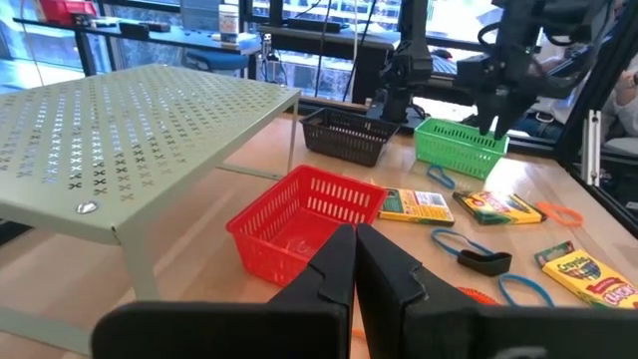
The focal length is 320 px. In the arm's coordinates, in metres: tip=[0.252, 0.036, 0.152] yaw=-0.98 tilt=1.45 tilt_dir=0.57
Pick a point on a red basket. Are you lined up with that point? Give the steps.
Red basket: pixel (284, 225)
Going straight down, the gripper lands: below the picture
Gap right in the picture ~ -0.035 m
Gap up in the picture ~ 0.224 m
Picture right, in the arm's axes = (cos(yaw), sin(yaw)) = (cos(-0.98), sin(-0.98)) = (0.557, -0.830)
Picture up, in the arm's axes = (-sin(yaw), cos(yaw)) = (0.830, 0.557)
Move = gap right * picture right + gap up * picture up = -0.035 * (0.557, -0.830) + 0.224 * (0.830, 0.557) = (0.166, 0.154) m
Target = tip + move = (0.252, 0.036) + (0.166, 0.154) = (0.418, 0.190) m
Length of the move = sqrt(0.166**2 + 0.154**2) = 0.226 m
Lined up (within 0.02 m)? 0.226 >= 0.02, so no
